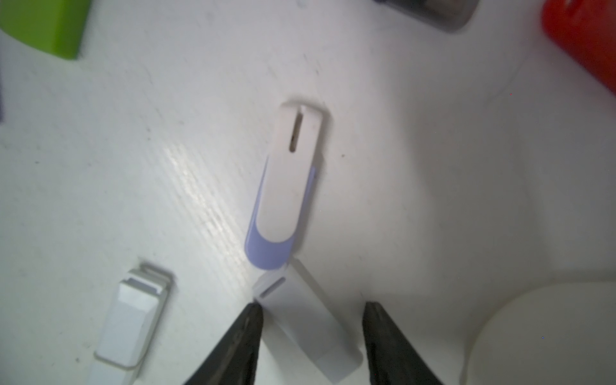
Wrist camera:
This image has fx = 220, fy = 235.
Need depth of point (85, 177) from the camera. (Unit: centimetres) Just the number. 8.1
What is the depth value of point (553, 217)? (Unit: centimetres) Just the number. 8.9
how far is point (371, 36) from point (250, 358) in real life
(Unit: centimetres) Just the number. 11.7
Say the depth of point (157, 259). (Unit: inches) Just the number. 3.5
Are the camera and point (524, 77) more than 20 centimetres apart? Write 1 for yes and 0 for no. 0
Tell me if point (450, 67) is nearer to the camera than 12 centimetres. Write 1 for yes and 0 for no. 1
